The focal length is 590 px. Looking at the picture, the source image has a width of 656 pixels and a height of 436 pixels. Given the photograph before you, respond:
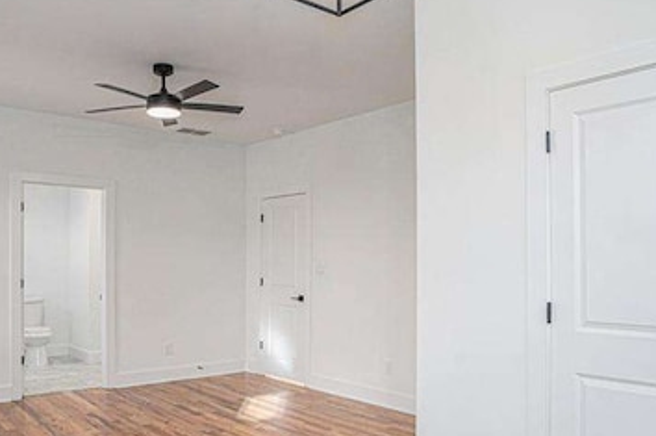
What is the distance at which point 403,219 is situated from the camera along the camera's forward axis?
18.4 ft

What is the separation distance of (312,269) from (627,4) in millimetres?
4289

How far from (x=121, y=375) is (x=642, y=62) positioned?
546 cm

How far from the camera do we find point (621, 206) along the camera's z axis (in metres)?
2.62

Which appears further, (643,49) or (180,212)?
(180,212)

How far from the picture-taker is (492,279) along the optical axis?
9.83 ft

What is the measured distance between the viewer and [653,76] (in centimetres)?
256

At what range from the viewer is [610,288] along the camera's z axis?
104 inches

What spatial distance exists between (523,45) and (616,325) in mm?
1361

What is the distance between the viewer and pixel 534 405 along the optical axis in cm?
279

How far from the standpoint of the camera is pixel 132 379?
6.17 metres

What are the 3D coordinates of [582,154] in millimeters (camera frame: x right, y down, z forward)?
(1117, -273, 2746)

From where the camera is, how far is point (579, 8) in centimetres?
280

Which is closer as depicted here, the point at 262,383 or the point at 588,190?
the point at 588,190

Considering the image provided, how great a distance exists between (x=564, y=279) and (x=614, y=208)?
0.37 meters

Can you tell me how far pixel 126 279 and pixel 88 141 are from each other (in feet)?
4.95

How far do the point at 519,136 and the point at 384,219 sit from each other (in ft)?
9.44

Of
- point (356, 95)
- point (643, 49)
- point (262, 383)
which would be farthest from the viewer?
point (262, 383)

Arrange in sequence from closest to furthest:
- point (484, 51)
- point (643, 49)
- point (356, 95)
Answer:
point (643, 49) → point (484, 51) → point (356, 95)

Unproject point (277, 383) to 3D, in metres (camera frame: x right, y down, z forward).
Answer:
(-0.58, 1.85, 6.50)

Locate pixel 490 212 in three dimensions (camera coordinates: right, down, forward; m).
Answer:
(0.79, -0.02, 3.02)

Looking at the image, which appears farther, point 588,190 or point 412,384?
point 412,384

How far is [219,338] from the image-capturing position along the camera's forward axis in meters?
6.98
